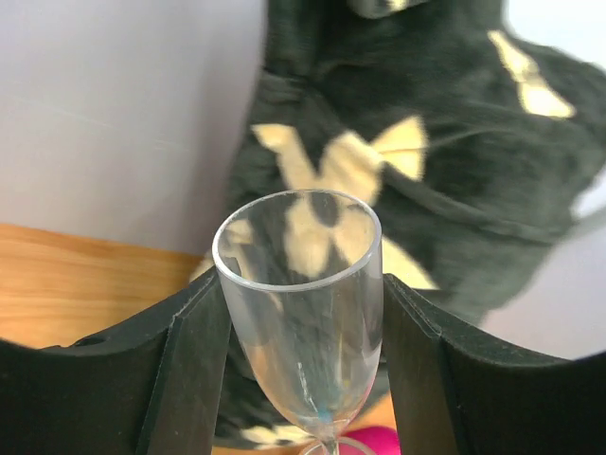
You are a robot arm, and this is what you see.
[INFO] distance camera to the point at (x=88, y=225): 21.6 inches
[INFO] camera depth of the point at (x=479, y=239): 10.7 inches
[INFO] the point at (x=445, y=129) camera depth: 9.5 inches
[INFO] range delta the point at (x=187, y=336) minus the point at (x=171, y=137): -14.1 inches
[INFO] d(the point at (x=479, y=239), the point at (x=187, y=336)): 9.5 inches
